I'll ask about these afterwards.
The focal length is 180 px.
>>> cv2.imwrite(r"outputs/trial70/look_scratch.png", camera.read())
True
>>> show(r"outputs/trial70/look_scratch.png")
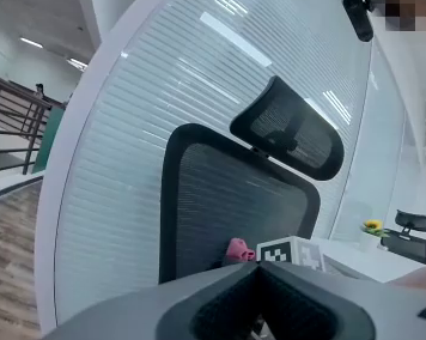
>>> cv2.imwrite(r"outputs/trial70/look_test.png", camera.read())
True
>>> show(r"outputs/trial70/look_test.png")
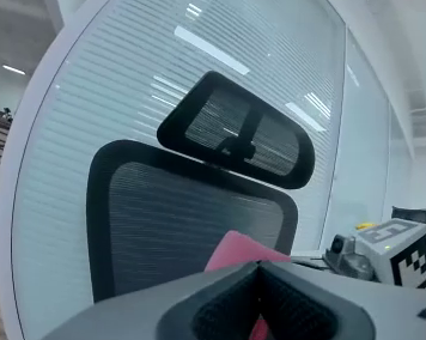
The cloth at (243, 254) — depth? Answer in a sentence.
The depth of the cloth at (243, 254) is 16.0 cm.
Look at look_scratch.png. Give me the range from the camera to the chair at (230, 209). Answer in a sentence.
The scene depth at the chair at (230, 209) is 42.9 cm.
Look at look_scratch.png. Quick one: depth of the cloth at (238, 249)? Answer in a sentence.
Measured from the camera, the cloth at (238, 249) is 36.2 cm away.
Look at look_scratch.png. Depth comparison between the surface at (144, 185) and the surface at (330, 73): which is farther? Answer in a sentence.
Comparing how far the surface at (144, 185) and the surface at (330, 73) are from the camera, the farther is the surface at (330, 73).
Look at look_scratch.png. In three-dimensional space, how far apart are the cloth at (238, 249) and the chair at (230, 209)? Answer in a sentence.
The chair at (230, 209) lies at a distance from the cloth at (238, 249) of about 10.1 cm.
